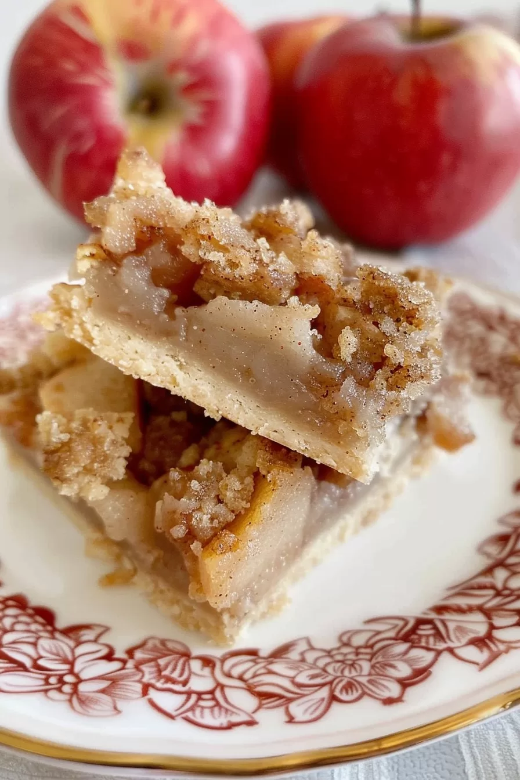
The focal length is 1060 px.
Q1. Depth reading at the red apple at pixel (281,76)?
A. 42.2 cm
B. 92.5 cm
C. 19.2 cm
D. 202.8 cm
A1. A

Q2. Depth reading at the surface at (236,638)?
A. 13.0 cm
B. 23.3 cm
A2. B

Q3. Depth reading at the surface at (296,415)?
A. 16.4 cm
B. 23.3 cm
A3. B

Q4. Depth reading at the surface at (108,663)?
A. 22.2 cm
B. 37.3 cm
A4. A

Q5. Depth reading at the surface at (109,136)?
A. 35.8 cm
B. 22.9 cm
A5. A

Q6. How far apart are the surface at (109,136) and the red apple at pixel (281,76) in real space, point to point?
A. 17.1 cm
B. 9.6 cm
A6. B

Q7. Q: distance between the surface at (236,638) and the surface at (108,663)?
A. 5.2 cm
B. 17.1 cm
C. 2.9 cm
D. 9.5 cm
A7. C

